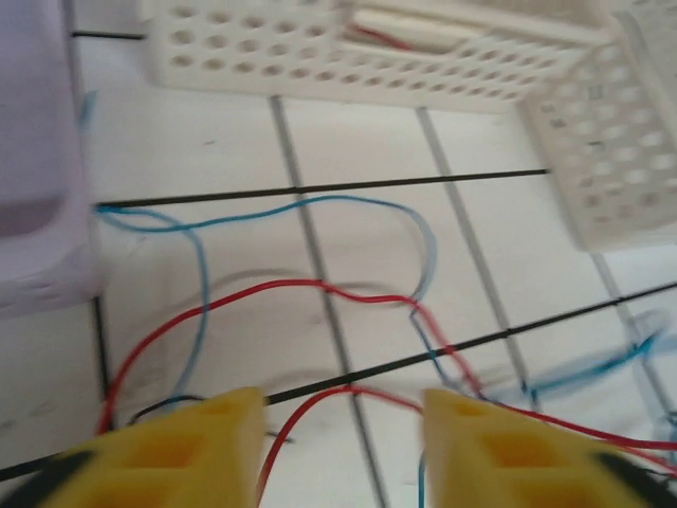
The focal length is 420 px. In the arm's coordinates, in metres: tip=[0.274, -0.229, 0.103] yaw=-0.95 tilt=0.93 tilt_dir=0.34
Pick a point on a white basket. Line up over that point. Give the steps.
White basket: at (482, 52)
Going straight down, the gripper lands at: (261, 424)
Error right in the picture ~ 0.097 m
Error up in the picture ~ 0.189 m
Picture right, in the arm's axes = (cos(yaw), sin(yaw)) = (cos(-0.95), sin(-0.95)) = (0.582, -0.813)
Picture up, in the arm's axes = (-sin(yaw), cos(yaw)) = (0.813, 0.582)
Move = error right * picture right + error up * picture up = 0.097 * (0.582, -0.813) + 0.189 * (0.813, 0.582) = (0.210, 0.031) m
Target = tip + move = (0.274, -0.229) + (0.210, 0.031) = (0.484, -0.198) m
Length of the move = sqrt(0.210**2 + 0.031**2) = 0.212 m
Already lined up (within 0.02 m)? 0.212 >= 0.02, so no
